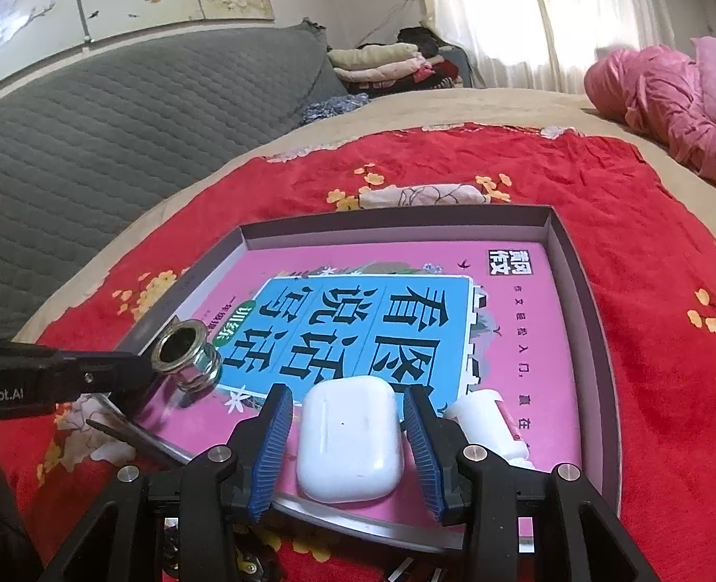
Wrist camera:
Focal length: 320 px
Operator: The smooth white rounded earbud case @ 349,444 is how far from the camera? [centimeters]
Robot: Roughly 11.4 cm.
Operator: Which is nearest the camera out of the spot at 391,538 and the spot at 260,199?
Robot: Going with the spot at 391,538.
Operator: camera to the spot at 532,263 longer than camera to the spot at 573,539?
Robot: yep
Operator: Estimate depth: the spot at 336,131. [centimeters]
Robot: Looks like 82.5 cm.
